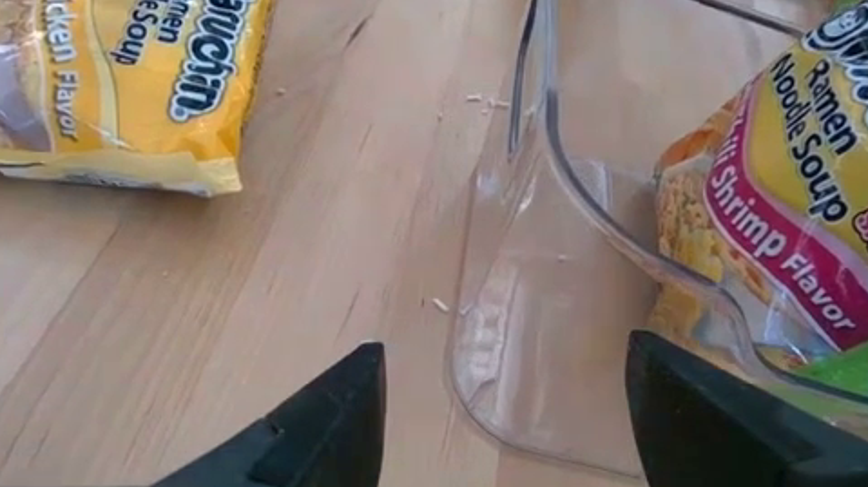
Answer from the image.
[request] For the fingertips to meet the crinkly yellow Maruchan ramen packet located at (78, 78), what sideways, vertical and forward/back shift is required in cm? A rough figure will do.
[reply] Left: 12 cm, then up: 5 cm, then forward: 9 cm.
